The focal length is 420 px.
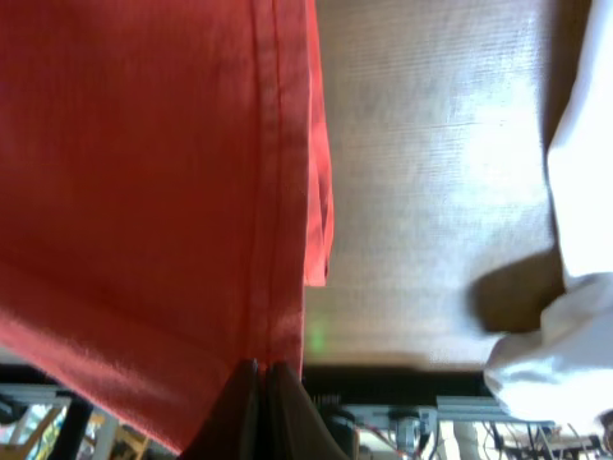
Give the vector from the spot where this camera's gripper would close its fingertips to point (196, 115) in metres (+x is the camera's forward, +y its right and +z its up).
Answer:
(0.066, -0.033, 0.080)

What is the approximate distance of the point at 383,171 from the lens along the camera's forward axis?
19.5 cm

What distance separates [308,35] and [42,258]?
0.566 feet

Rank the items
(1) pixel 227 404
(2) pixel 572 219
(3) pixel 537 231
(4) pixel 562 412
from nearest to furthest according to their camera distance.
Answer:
(1) pixel 227 404 → (2) pixel 572 219 → (3) pixel 537 231 → (4) pixel 562 412

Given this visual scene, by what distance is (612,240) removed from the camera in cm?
20.1

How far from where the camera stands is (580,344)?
230 millimetres

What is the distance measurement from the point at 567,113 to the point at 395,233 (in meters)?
0.093

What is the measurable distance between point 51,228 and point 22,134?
0.160ft

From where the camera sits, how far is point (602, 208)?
0.190m

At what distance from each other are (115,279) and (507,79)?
0.628 feet

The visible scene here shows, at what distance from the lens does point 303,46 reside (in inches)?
5.54

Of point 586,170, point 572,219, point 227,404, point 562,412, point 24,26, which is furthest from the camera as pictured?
point 562,412

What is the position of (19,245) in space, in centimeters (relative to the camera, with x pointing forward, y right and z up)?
(20.2, -15.1, -0.8)

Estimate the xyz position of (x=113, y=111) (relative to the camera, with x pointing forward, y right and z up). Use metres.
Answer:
(0.162, -0.079, 0.048)

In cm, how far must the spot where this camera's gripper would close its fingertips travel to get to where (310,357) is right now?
26.5

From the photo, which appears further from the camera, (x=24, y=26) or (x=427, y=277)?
(x=427, y=277)

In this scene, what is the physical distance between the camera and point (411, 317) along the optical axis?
0.293 metres

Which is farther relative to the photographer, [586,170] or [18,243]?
[18,243]

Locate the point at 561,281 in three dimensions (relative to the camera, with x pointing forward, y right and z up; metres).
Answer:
(0.255, 0.146, -0.030)

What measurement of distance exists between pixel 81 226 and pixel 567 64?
0.214 meters

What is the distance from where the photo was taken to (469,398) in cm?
35.3

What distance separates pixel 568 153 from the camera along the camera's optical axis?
0.567ft

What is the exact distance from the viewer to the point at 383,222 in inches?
8.72

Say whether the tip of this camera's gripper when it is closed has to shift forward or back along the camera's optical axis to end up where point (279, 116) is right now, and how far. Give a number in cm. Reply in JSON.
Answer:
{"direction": "forward", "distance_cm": 6.0}

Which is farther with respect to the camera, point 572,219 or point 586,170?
point 572,219

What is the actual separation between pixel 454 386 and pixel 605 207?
219mm

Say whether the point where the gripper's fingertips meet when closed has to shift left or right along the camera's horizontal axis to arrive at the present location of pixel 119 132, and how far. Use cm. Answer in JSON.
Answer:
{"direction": "left", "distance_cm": 6.8}
